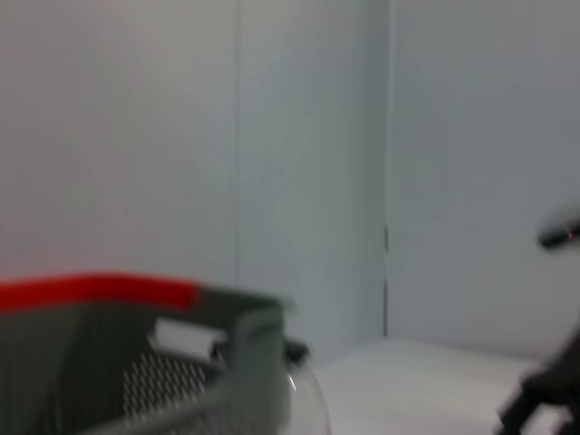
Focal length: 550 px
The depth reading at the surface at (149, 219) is 58 centimetres.
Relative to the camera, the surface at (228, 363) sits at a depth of 31 centimetres.
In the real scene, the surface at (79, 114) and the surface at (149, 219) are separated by 13 centimetres, point to point.
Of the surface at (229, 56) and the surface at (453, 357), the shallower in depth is the surface at (229, 56).
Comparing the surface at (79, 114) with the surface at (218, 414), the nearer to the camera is the surface at (218, 414).
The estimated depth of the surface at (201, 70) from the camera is 64 centimetres.
